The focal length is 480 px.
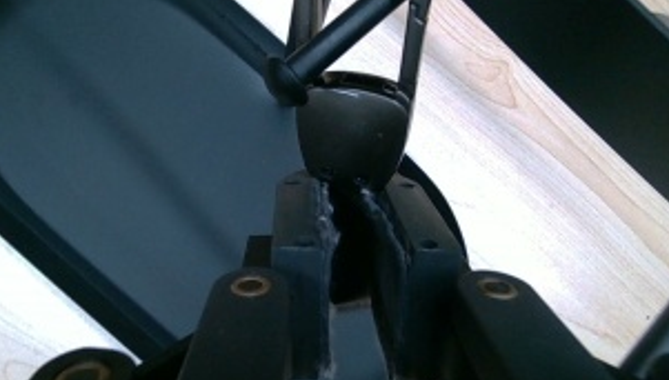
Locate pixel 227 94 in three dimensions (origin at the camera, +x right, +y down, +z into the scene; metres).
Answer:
(-0.057, -0.051, 0.255)

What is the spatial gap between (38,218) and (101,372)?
0.214 m

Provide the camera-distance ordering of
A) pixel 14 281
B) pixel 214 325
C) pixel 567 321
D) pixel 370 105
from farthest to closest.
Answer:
pixel 567 321
pixel 14 281
pixel 370 105
pixel 214 325

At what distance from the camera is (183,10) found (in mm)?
253

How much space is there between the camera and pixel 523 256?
10.93 inches

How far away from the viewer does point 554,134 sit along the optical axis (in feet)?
0.945

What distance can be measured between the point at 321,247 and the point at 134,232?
0.624 ft

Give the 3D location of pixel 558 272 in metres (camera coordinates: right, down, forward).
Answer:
(0.127, 0.047, 0.280)

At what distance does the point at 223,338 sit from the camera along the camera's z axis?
6.2 cm

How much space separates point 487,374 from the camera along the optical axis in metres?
0.063

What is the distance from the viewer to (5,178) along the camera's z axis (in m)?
0.234

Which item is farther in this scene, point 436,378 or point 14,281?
point 14,281

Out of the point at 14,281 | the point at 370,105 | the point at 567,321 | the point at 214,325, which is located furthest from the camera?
the point at 567,321

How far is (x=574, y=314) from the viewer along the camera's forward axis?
0.280m

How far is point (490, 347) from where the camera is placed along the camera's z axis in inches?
2.48

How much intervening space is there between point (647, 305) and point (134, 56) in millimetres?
319

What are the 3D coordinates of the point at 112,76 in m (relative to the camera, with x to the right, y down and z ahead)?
(-0.117, -0.059, 0.246)

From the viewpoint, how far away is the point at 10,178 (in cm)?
23.4

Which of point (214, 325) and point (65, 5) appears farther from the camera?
point (65, 5)

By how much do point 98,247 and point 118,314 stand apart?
3.5cm

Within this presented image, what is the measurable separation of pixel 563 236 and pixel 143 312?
235mm

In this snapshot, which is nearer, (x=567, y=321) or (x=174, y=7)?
(x=174, y=7)

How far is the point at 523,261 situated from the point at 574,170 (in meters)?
0.062
